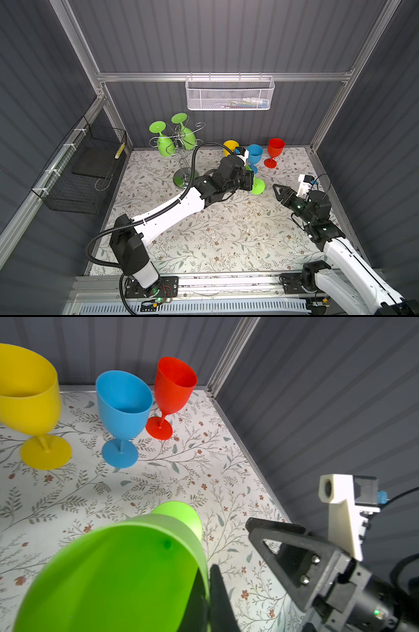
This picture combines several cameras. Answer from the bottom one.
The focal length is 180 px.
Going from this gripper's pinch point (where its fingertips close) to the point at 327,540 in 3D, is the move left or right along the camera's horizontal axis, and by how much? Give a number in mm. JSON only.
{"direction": "right", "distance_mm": 118}

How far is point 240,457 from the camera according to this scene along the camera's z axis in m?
0.592

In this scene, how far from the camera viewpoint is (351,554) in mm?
169

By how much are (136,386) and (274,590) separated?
51.1 cm

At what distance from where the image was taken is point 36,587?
7.1cm

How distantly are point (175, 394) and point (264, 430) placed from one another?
374 mm

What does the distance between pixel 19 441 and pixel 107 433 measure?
0.148 m

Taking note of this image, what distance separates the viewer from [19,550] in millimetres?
261

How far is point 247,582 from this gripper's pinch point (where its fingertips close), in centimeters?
37.2

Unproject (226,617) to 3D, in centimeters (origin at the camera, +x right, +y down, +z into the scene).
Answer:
(0.6, 4.7, 6.2)

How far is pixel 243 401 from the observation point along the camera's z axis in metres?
0.656

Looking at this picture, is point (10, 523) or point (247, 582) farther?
point (247, 582)

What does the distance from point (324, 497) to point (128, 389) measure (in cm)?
34.3

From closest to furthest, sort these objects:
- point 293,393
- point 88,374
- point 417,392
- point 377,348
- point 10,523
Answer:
point 10,523 → point 417,392 → point 377,348 → point 88,374 → point 293,393

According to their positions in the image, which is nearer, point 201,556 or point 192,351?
point 201,556

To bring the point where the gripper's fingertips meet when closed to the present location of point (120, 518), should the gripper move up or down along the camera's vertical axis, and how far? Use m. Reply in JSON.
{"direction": "down", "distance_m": 0.029}

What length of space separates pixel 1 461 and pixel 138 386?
0.261 meters

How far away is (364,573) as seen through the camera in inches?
6.21

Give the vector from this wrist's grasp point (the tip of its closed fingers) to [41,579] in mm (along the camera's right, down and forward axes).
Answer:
(-68, -10, -22)

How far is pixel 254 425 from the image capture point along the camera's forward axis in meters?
0.646

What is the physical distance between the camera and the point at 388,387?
0.378 meters

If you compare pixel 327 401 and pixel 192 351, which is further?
pixel 192 351

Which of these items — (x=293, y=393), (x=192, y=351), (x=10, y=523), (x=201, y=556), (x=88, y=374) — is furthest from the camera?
(x=192, y=351)

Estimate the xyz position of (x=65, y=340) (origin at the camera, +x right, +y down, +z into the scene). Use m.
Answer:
(-0.302, -0.262, 0.367)

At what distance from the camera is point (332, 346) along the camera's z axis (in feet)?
1.408

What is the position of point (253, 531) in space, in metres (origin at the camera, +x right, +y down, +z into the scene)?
(0.047, 0.058, 0.192)

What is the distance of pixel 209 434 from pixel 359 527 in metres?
0.452
